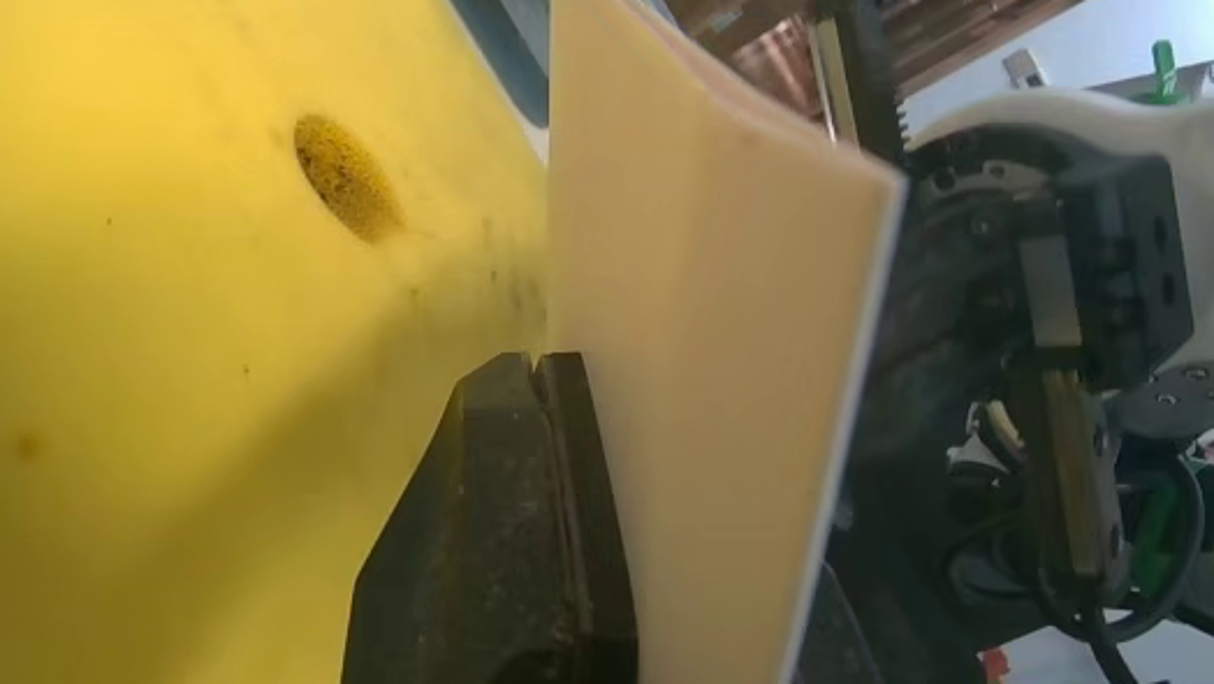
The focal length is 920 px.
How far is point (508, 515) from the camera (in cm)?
6.5
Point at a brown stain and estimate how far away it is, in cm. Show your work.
Location: (346, 175)
Edge pixels: (303, 119), (388, 232)
Span in pixels = sqrt((388 - 303)**2 + (232 - 119)**2) = 141 px
Actual span ~ 3.8 cm
Depth = focal length * actual span / span in pixels = 920 * 3.8 / 141 = 24.8 cm
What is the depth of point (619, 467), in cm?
6.5
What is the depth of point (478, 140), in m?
0.329
